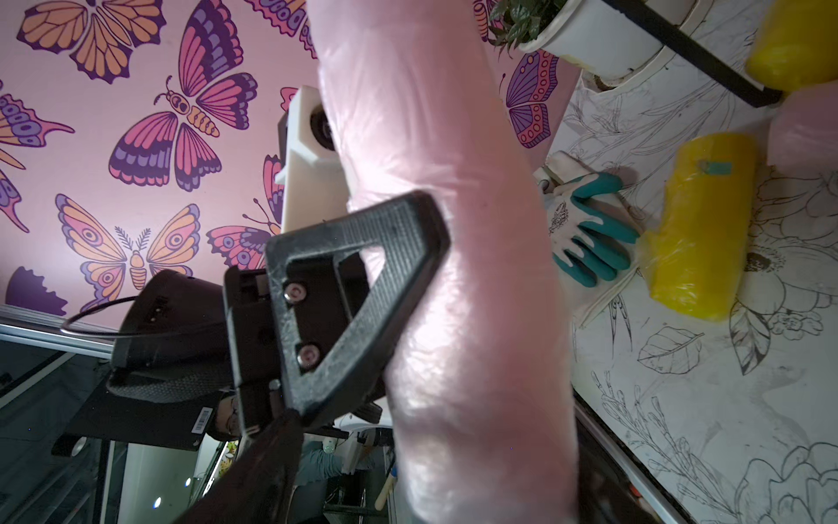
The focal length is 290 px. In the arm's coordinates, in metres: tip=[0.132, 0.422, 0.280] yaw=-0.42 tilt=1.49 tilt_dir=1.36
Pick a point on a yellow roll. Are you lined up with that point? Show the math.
Yellow roll: at (699, 228)
Going straight down, the gripper lands at: (413, 425)
Gap right in the picture ≈ 0.053 m
Gap up in the picture ≈ 0.154 m
Picture right, in the arm's axes = (cos(yaw), sin(yaw)) = (cos(-0.42), sin(-0.42)) = (0.913, -0.408)
Picture up, in the arm's axes = (-sin(yaw), cos(yaw)) = (0.408, 0.913)
Move = gap right × picture right + gap up × picture up = 0.053 × (0.913, -0.408) + 0.154 × (0.408, 0.913) = (0.111, 0.119) m
Goal = tip + move = (0.132, 0.422) + (0.111, 0.119) = (0.243, 0.541) m
Distance to move = √(0.111² + 0.119²) = 0.163 m
Lined up (within 0.02 m)? 0.163 ≥ 0.02, so no
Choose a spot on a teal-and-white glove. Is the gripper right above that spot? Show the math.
Teal-and-white glove: at (585, 228)
Going straight down, the gripper lands at: (413, 425)
Gap right in the picture ≈ -0.020 m, ignoring height (the point only appears right of the landing spot because of the viewpoint)
Gap up in the picture ≈ 0.261 m
Picture right, in the arm's axes = (cos(yaw), sin(yaw)) = (cos(-0.42), sin(-0.42)) = (0.913, -0.408)
Picture up, in the arm's axes = (-sin(yaw), cos(yaw)) = (0.408, 0.913)
Move = gap right × picture right + gap up × picture up = -0.020 × (0.913, -0.408) + 0.261 × (0.408, 0.913) = (0.088, 0.246) m
Goal = tip + move = (0.132, 0.422) + (0.088, 0.246) = (0.220, 0.668) m
Distance to move = √(0.088² + 0.246²) = 0.261 m
Lined up (within 0.02 m)? 0.261 ≥ 0.02, so no
